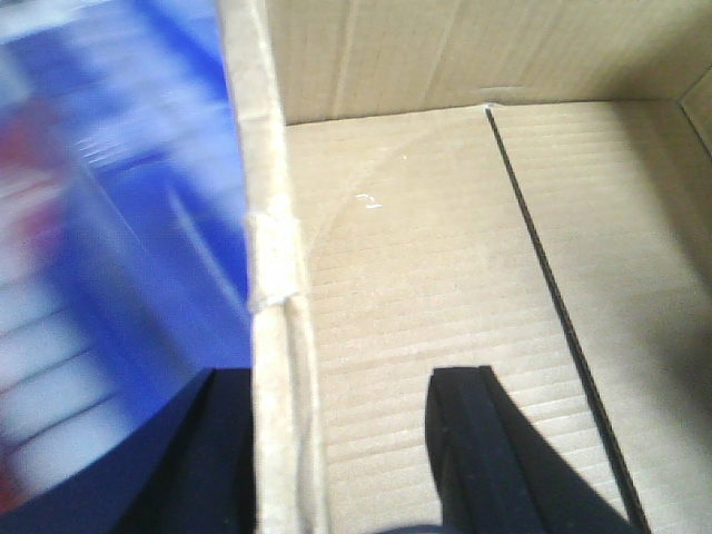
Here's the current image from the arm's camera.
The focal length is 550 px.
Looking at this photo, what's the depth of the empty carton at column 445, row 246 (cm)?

About 30.3 centimeters

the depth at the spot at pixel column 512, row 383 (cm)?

About 27.4 centimeters

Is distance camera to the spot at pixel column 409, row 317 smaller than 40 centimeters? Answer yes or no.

Yes

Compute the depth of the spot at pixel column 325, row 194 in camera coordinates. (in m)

About 0.305 meters

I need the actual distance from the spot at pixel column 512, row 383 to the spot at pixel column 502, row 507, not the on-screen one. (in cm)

About 21.9 centimeters

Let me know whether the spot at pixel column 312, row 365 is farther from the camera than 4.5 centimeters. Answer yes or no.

Yes

